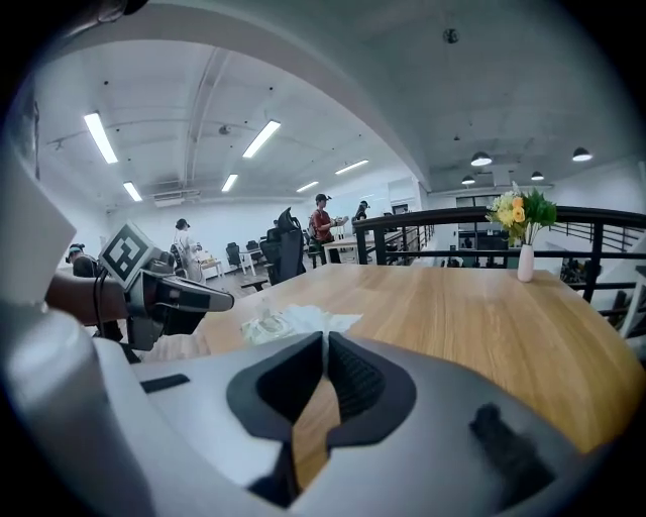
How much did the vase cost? Can't tell from the photo.
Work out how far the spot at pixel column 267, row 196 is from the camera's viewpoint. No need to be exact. about 5.9 m
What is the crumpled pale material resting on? It is resting on the wooden table.
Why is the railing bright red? The railing isn't bright red; it is black.
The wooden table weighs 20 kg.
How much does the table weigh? The table weighs 20 kg.
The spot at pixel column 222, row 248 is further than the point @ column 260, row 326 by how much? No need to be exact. about 4.7 m
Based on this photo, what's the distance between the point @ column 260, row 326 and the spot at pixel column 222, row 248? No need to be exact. about 6.0 m
